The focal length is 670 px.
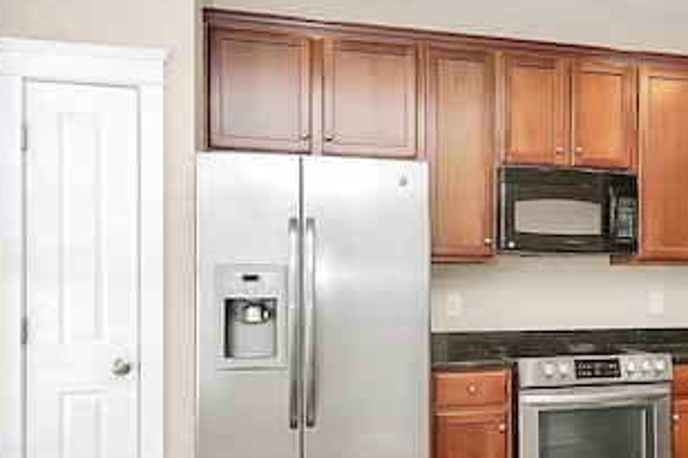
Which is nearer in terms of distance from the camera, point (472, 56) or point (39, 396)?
point (39, 396)

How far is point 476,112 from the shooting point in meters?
3.38

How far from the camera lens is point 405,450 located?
8.97ft

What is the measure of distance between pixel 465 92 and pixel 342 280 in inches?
48.7

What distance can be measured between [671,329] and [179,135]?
278 cm

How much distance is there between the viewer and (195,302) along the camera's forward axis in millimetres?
2828

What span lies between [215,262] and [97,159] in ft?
2.01

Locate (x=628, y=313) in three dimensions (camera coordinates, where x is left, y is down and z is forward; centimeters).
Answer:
(-166, 49, 366)

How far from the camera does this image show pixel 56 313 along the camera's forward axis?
2.86m

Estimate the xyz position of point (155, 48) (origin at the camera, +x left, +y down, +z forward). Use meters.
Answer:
(0.70, -0.70, 2.98)

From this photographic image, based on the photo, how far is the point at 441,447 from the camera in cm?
293

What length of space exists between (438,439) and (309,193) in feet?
3.99

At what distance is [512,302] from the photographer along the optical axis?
363 centimetres

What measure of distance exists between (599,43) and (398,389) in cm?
230

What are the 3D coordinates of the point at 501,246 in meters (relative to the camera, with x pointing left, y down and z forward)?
(-0.80, 0.09, 3.32)

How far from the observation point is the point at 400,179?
2.84 m

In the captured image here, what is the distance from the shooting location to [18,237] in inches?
113

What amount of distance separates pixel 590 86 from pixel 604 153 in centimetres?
35

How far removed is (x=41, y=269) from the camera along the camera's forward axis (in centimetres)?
287

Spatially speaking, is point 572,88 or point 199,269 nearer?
point 199,269
